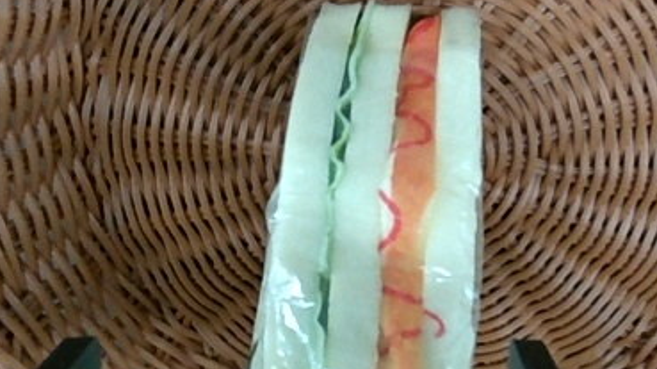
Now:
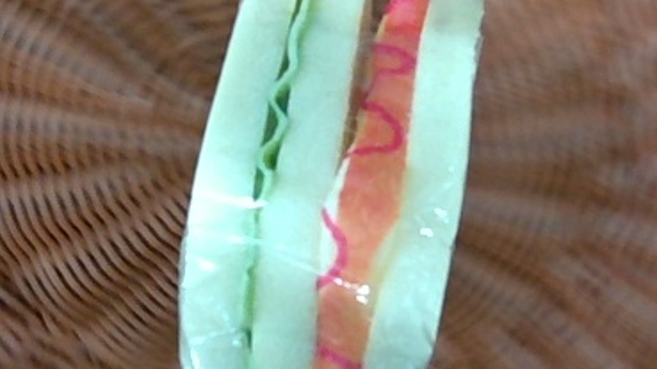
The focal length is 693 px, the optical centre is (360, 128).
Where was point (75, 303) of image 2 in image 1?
[197, 296]
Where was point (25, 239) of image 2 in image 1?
[154, 232]
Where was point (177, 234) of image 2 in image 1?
hidden
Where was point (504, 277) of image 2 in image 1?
[621, 288]
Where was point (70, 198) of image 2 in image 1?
[202, 194]
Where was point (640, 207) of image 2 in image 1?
out of view
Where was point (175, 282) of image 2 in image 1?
hidden
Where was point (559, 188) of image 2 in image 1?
out of view
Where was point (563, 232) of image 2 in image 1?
out of view
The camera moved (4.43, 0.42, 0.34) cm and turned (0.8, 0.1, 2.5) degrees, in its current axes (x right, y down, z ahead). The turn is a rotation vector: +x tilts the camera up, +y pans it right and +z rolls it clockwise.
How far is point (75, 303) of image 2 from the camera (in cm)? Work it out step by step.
In image 1: (197, 296)
Lens distortion: small
With the camera's turn undone = (197, 296) rotated by (-0.8, -0.1, -2.5) degrees = (203, 313)
Disparity in x = 203 - 75 = 128 px
Pixels from centre = 203 - 360 = -157 px
Depth = (focal length * move right - pixels from centre * move ahead) / disparity = (693 * 4.43 - (-157) * 0.34) / 128 = (3069.99 - (-53.38)) / 128 = 3123.37 / 128 = 24.4 cm
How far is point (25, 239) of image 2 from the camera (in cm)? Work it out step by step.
In image 1: (154, 232)
Lens distortion: small
With the camera's turn undone = (154, 232) rotated by (-0.8, -0.1, -2.5) degrees = (157, 251)
Disparity in x = 157 - 25 = 132 px
Pixels from centre = 157 - 360 = -203 px
Depth = (focal length * move right - pixels from centre * move ahead) / disparity = (693 * 4.43 - (-203) * 0.34) / 132 = (3069.99 - (-69.02)) / 132 = 3139.01 / 132 = 23.8 cm
